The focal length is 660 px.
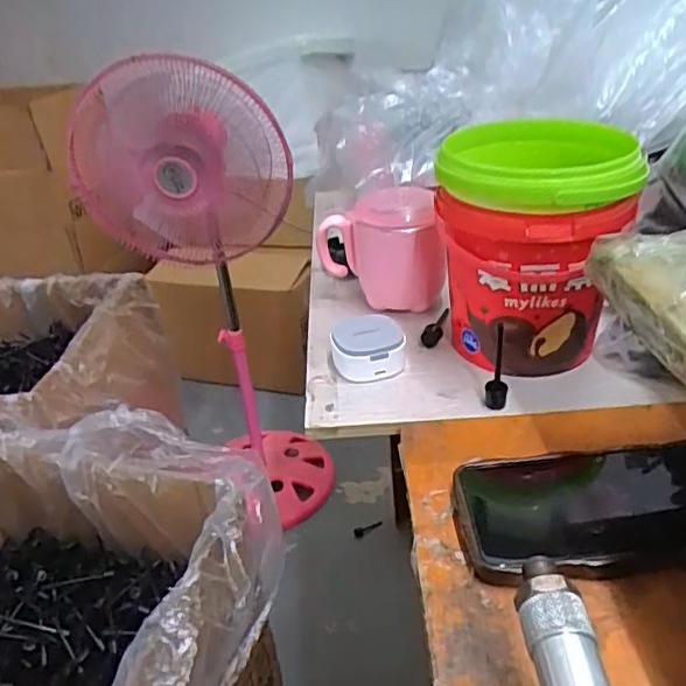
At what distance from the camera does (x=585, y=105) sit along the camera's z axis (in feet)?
1.790

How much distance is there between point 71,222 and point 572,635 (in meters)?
1.569

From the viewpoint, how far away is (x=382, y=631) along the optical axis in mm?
1141

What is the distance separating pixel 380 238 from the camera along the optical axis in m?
0.533

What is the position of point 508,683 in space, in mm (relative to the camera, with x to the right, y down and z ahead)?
(72, 148, 286)

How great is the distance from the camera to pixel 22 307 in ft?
4.506

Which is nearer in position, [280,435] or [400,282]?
[400,282]

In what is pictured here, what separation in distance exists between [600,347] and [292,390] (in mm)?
1268

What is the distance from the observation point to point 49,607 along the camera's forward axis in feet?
2.703

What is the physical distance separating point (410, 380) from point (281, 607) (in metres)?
0.828

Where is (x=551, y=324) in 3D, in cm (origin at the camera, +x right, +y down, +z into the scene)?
(14.2, -1.2, 44.9)

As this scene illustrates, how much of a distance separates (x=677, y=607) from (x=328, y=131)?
0.513 meters

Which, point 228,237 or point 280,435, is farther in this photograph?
point 280,435

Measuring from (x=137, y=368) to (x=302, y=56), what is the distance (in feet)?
2.411

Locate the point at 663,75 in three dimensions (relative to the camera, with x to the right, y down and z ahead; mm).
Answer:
(247, -207, 508)

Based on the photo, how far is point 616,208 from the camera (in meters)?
0.412

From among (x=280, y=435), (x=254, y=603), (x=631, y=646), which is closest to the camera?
(x=631, y=646)

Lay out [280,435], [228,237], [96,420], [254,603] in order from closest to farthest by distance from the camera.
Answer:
[254,603]
[96,420]
[228,237]
[280,435]

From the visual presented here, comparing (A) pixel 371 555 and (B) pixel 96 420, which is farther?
(A) pixel 371 555

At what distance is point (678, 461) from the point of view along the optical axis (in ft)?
1.670

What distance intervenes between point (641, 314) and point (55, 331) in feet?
4.256

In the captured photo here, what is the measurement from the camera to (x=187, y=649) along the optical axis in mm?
601

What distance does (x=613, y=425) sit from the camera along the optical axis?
41.5 cm
